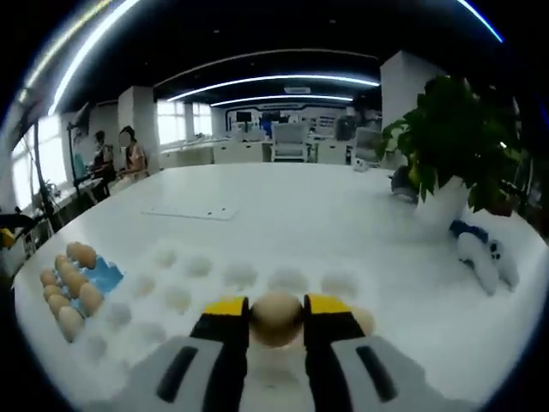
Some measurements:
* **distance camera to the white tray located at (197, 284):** 0.164 m.
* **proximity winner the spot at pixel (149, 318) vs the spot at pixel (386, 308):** The spot at pixel (149, 318).
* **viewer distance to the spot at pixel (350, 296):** 0.146 m.
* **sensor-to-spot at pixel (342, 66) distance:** 3.055 m.
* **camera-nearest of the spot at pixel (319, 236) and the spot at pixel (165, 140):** The spot at pixel (319, 236).
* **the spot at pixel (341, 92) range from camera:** 4.787 m.
